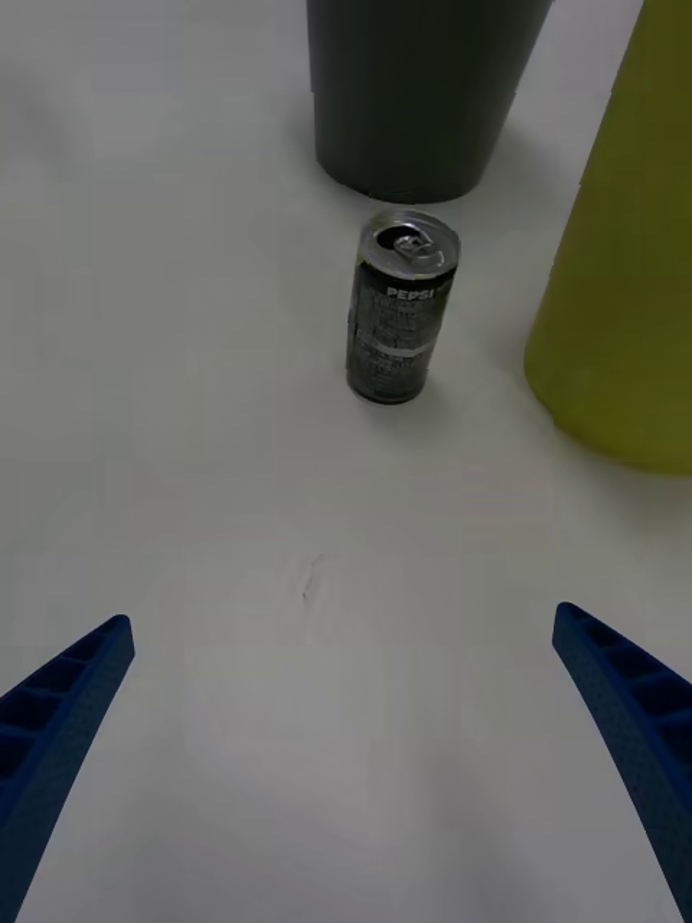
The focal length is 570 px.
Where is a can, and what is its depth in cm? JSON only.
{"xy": [404, 274], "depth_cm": 27.0}
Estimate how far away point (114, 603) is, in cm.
26.5
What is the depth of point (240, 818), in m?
0.23
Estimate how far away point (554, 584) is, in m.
0.30
